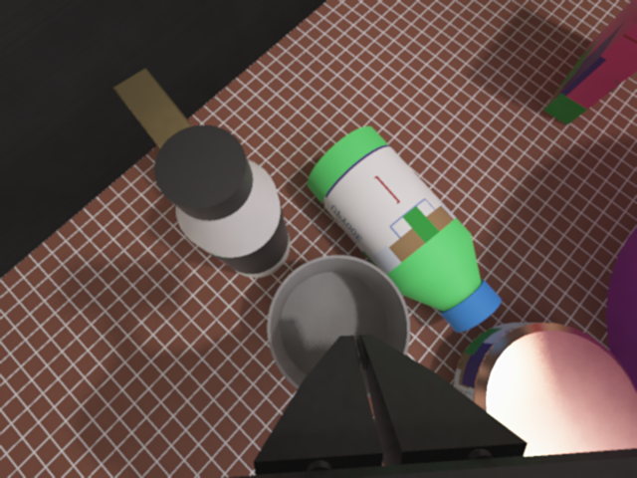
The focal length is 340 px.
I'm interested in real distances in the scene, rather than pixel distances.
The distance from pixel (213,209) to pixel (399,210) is 0.10 metres.
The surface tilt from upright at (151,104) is 90°.
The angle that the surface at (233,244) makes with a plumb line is 21°.
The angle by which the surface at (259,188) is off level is 69°.
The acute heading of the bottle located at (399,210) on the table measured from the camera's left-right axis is 52°.
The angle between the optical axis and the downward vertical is 14°.
